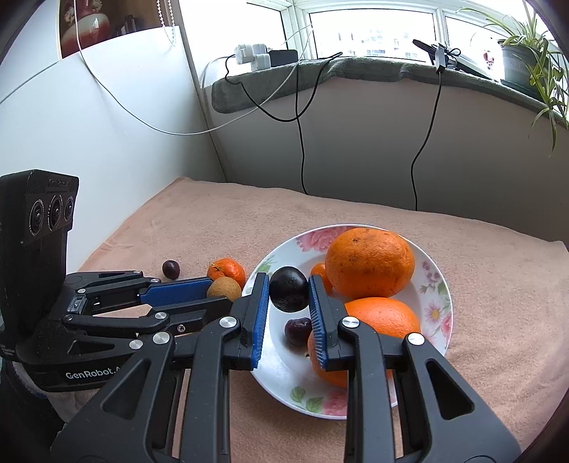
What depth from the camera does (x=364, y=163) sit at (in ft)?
1.28

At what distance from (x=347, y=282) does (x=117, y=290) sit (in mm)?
167

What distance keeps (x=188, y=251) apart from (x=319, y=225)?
0.18m

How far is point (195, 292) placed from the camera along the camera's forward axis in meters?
0.15

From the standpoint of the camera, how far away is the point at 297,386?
124 mm

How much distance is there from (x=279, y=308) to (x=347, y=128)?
0.35m

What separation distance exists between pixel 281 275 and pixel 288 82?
0.37m

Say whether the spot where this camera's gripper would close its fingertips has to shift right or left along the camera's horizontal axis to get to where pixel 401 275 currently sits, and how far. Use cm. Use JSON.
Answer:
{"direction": "right", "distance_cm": 7.8}

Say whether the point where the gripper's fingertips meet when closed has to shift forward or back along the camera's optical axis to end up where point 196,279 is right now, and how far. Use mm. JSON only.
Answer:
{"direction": "forward", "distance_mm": 21}

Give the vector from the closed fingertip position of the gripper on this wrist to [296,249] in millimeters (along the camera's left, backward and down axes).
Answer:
(-9, -88, -13)

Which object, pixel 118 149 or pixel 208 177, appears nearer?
pixel 118 149

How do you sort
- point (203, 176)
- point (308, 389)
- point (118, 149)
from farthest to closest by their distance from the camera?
point (203, 176), point (118, 149), point (308, 389)

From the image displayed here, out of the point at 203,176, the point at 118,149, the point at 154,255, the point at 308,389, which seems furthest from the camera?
the point at 203,176

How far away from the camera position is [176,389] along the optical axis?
0.181 ft

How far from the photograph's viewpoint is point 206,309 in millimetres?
120

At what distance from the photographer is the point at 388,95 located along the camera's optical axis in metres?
0.29

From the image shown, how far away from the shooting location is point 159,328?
0.288 feet

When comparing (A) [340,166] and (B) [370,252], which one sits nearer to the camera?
(B) [370,252]

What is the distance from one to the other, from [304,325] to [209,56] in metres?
0.63

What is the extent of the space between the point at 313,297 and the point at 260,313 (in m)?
0.03

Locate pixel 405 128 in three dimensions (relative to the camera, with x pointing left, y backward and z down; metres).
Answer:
(-0.206, -0.310, -0.166)

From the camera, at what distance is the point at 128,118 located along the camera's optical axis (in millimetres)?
318

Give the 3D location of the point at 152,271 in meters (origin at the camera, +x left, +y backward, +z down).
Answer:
(0.187, -0.262, 0.065)

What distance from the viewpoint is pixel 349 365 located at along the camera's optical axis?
0.212 ft

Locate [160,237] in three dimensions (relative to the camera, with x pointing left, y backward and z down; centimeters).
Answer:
(20.6, -32.0, 1.9)

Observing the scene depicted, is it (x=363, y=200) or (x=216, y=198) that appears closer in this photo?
(x=216, y=198)

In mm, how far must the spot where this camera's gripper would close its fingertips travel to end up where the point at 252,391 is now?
102
